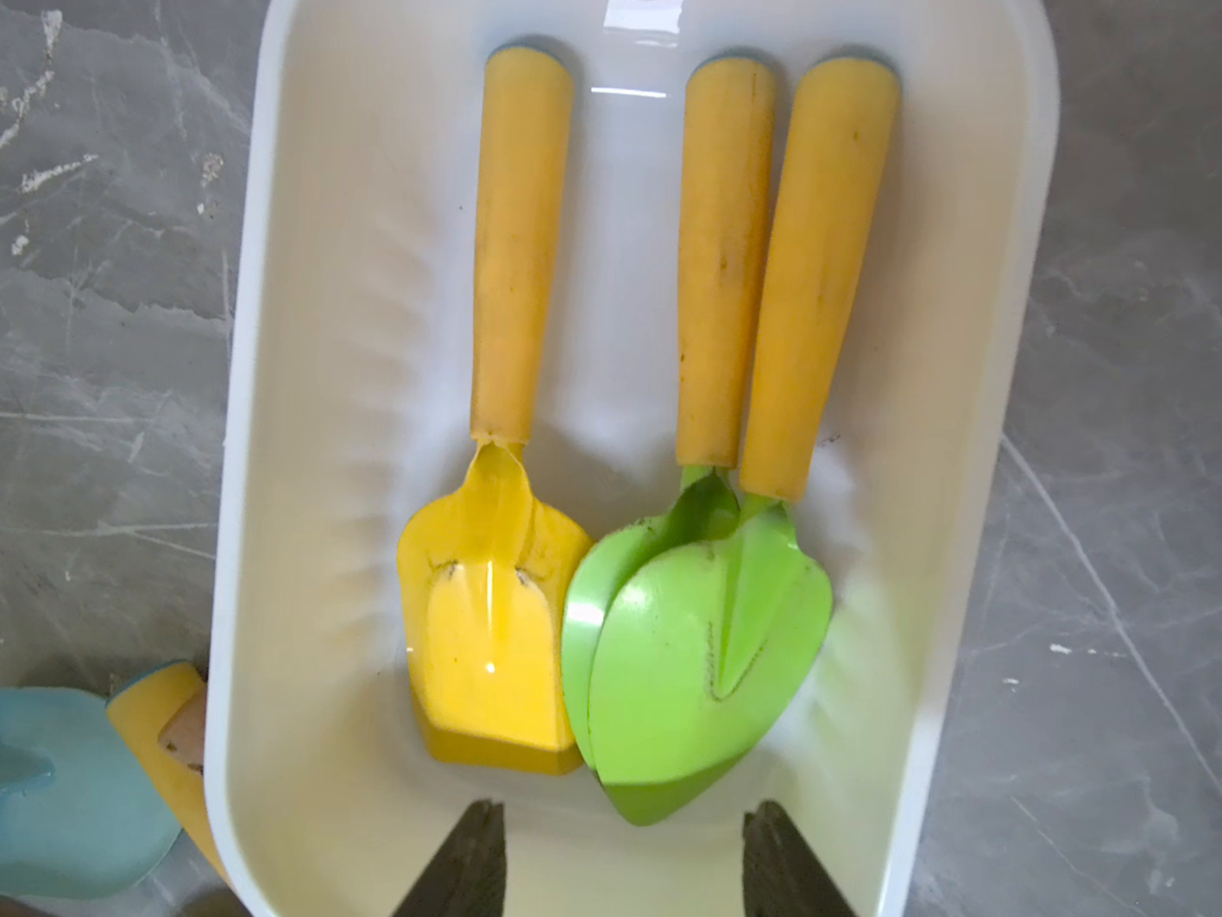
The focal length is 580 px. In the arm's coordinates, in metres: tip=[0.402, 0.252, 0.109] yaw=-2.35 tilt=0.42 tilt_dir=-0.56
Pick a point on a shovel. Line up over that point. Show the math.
Shovel: pixel (714, 629)
Where the gripper would land: (640, 681)
Gap right in the picture ≈ 0.021 m
Gap up in the picture ≈ 0.015 m
Picture right, in the arm's axes = (cos(yaw), sin(yaw)) = (cos(-2.35), sin(-2.35)) = (-0.703, -0.711)
Picture up, in the arm's axes = (-sin(yaw), cos(yaw)) = (0.711, -0.703)
Move = gap right * picture right + gap up * picture up = 0.021 * (-0.703, -0.711) + 0.015 * (0.711, -0.703) = (-0.004, -0.025) m
Target = tip + move = (0.402, 0.252) + (-0.004, -0.025) = (0.398, 0.227) m
Length of the move = sqrt((-0.004)^2 + (-0.025)^2) = 0.025 m
Lined up already (within 0.02 m)? 0.025 >= 0.02, so no
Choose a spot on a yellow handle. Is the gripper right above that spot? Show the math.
Yellow handle: pixel (847, 100)
Where the gripper would land: (640, 681)
Gap right in the picture ≈ 0.050 m
Gap up in the picture ≈ 0.138 m
Picture right, in the arm's axes = (cos(yaw), sin(yaw)) = (cos(-2.35), sin(-2.35)) = (-0.703, -0.711)
Picture up, in the arm's axes = (-sin(yaw), cos(yaw)) = (0.711, -0.703)
Move = gap right * picture right + gap up * picture up = 0.050 * (-0.703, -0.711) + 0.138 * (0.711, -0.703) = (0.063, -0.133) m
Target = tip + move = (0.402, 0.252) + (0.063, -0.133) = (0.465, 0.119) m
Length of the move = sqrt(0.063^2 + (-0.133)^2) = 0.147 m
Lined up (within 0.02 m)? 0.147 >= 0.02, so no
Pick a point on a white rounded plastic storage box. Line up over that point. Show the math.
White rounded plastic storage box: pixel (334, 802)
Where the gripper would land: (640, 681)
Gap right in the picture ≈ -0.087 m
Gap up in the picture ≈ -0.036 m
Picture right, in the arm's axes = (cos(yaw), sin(yaw)) = (cos(-2.35), sin(-2.35)) = (-0.703, -0.711)
Picture up, in the arm's axes = (-sin(yaw), cos(yaw)) = (0.711, -0.703)
Move = gap right * picture right + gap up * picture up = -0.087 * (-0.703, -0.711) + (-0.036) * (0.711, -0.703) = (0.036, 0.087) m
Target = tip + move = (0.402, 0.252) + (0.036, 0.087) = (0.438, 0.339) m
Length of the move = sqrt(0.036^2 + 0.087^2) = 0.094 m
Lined up already (within 0.02 m)? 0.094 >= 0.02, so no
